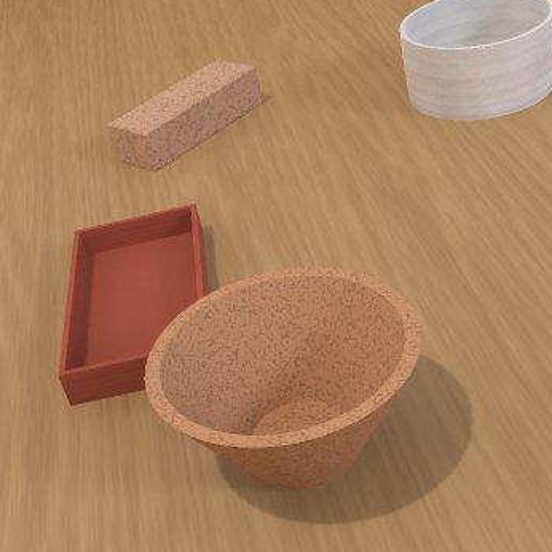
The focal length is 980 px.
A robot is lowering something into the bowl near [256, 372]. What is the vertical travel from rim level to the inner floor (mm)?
35
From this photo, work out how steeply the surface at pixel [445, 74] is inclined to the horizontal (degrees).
89
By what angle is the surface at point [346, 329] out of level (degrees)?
60
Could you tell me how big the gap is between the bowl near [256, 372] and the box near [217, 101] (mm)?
180
